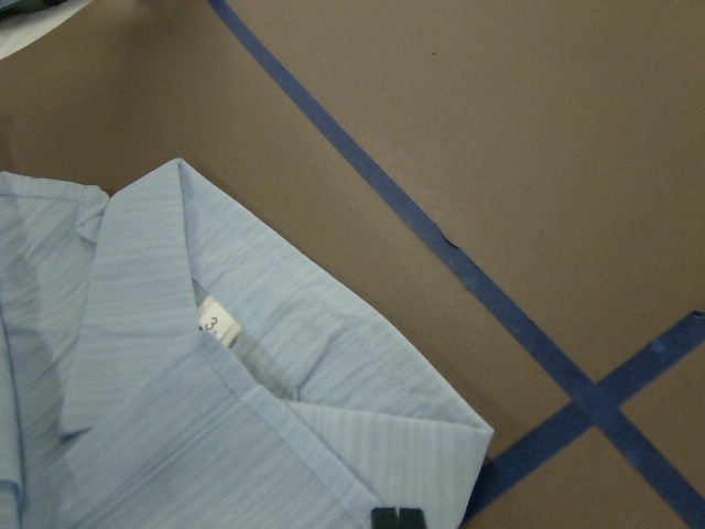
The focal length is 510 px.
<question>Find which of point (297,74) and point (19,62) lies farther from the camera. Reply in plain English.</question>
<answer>Between point (19,62) and point (297,74), the one that lies farther from the camera is point (19,62).</answer>
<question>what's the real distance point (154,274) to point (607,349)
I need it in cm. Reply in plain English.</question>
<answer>Point (154,274) and point (607,349) are 19.2cm apart.</answer>
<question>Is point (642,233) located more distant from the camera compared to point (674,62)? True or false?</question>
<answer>False.</answer>
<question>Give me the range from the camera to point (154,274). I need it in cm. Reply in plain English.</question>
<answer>Point (154,274) sits 23.5cm from the camera.</answer>
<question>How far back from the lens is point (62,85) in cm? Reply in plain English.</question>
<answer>The photo places point (62,85) at a depth of 33.0cm.</answer>
